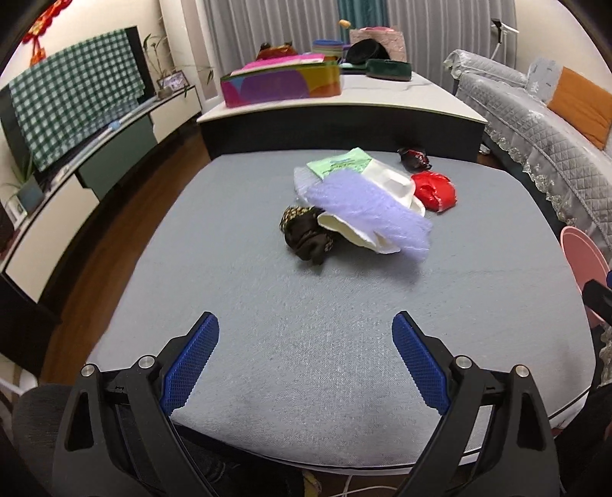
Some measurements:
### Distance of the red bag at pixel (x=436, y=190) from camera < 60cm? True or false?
true

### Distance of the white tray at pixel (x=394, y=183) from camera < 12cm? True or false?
false

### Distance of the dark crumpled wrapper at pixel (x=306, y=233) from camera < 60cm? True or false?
true

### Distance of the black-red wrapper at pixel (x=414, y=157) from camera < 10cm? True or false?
false

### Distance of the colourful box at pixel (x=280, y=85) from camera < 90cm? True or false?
true

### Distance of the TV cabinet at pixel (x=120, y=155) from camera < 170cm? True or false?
true

